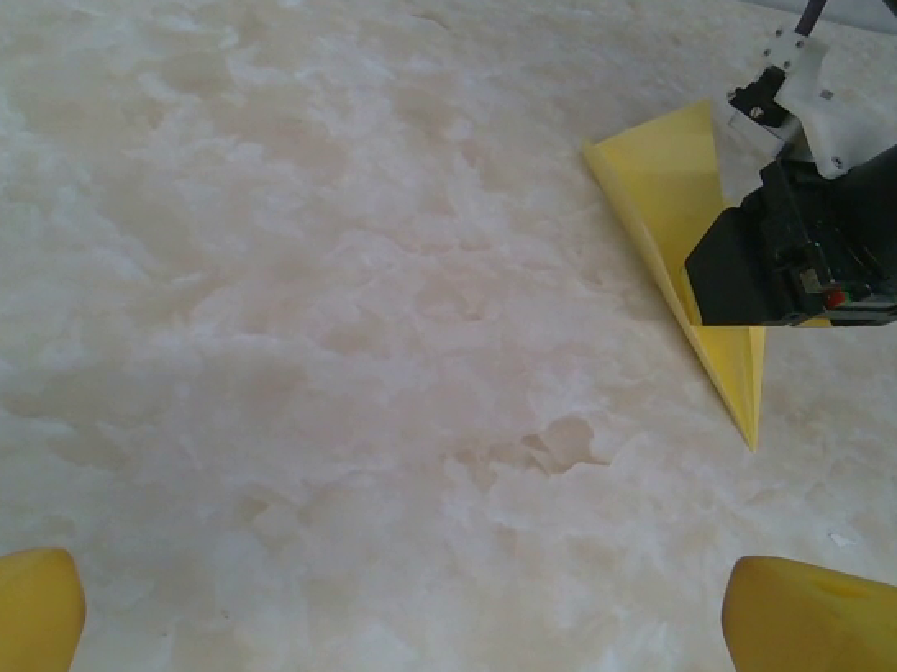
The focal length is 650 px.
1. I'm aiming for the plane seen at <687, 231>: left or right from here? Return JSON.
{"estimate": "right"}
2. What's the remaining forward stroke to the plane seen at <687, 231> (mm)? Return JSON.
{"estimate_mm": 288}
